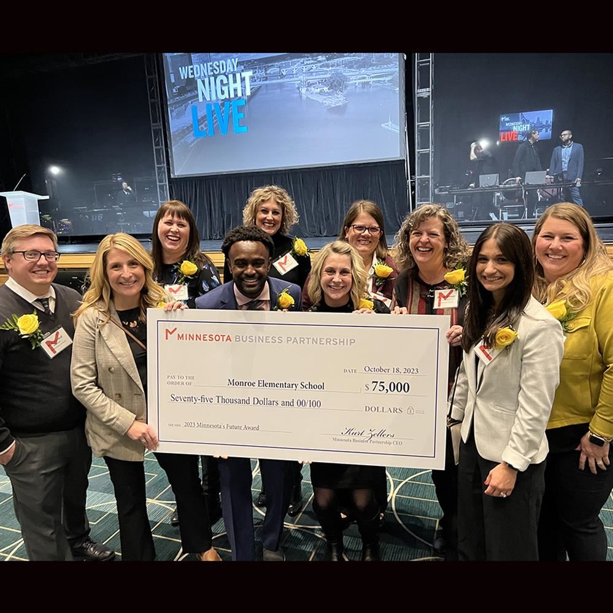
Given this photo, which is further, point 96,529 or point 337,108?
point 337,108

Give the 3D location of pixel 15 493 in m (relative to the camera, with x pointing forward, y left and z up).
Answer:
(1.81, 1.29, -0.83)

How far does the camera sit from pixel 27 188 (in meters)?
9.48

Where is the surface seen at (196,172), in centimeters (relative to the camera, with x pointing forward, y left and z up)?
(830, 225, 273)

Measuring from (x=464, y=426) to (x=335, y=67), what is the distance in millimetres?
7053

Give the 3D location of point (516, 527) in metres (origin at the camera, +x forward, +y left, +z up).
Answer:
(1.46, -0.75, -0.79)

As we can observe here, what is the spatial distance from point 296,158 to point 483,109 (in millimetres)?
3312

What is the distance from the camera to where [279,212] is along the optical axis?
2738mm

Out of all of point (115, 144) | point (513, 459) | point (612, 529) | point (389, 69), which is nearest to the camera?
point (513, 459)

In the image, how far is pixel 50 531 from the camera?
1.80 metres

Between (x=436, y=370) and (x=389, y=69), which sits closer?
(x=436, y=370)

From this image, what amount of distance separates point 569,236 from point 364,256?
3.52 feet

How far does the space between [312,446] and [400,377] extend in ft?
1.52

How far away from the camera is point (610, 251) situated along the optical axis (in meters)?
4.46

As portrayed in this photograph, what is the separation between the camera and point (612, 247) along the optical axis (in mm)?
4539

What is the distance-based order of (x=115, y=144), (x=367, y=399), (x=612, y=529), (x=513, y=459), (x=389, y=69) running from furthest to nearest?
1. (x=115, y=144)
2. (x=389, y=69)
3. (x=612, y=529)
4. (x=367, y=399)
5. (x=513, y=459)

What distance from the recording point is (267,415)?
171 centimetres

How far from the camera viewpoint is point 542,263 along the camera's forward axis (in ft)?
5.74

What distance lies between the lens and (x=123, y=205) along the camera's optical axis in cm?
895

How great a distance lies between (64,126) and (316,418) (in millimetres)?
10098

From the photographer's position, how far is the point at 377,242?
247cm

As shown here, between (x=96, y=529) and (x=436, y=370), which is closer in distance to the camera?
(x=436, y=370)

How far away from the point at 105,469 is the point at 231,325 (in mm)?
2197
